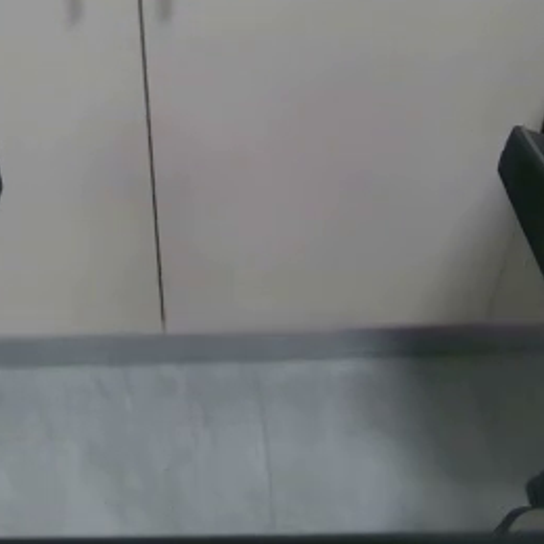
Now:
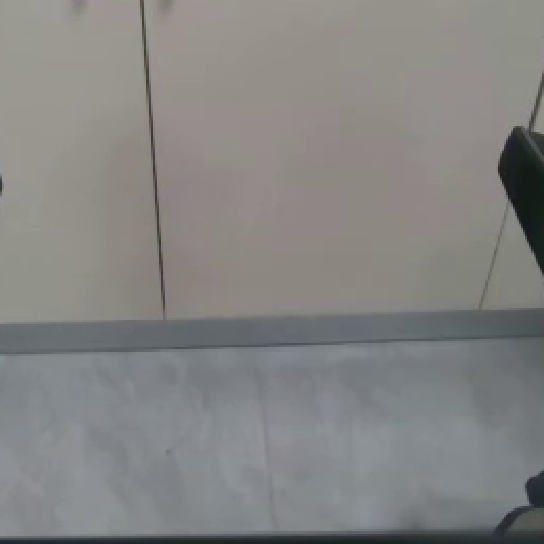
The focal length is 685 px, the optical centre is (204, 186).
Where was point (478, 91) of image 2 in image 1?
[486, 101]
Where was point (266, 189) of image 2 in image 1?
[268, 201]
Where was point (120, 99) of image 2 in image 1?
[118, 109]
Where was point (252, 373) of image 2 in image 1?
[252, 387]
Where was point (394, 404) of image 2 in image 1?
[398, 420]
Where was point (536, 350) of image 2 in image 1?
[541, 364]
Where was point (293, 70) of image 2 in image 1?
[297, 80]
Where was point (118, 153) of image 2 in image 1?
[115, 165]
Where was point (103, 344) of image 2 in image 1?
[101, 356]
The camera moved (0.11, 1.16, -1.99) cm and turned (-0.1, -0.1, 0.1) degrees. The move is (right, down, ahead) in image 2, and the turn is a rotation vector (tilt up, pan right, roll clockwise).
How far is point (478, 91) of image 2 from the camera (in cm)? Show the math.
Match in image 1: (486, 101)
Lens distortion: small
With the camera's turn undone = (486, 101) rotated by (0.1, 0.1, -0.1) degrees = (487, 99)
Shift in x = 487 − 478 = 9 px, too small to triangulate
Estimated depth ≈ 67.9 cm
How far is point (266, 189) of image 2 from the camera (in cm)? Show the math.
Match in image 1: (268, 201)
Lens distortion: small
With the camera's turn undone = (268, 201) rotated by (0.1, 0.1, -0.1) degrees = (269, 200)
Shift in y = 200 − 189 = 11 px
Pixels from centre = 200 − 186 = 14 px
Depth = (focal length × move down − pixels from centre × move ahead) / shift = (685 × 1.16 − 14 × (-1.99)) / 11 = (794.6 − (-27.86)) / 11 = 822.46 / 11 = 74.8 cm
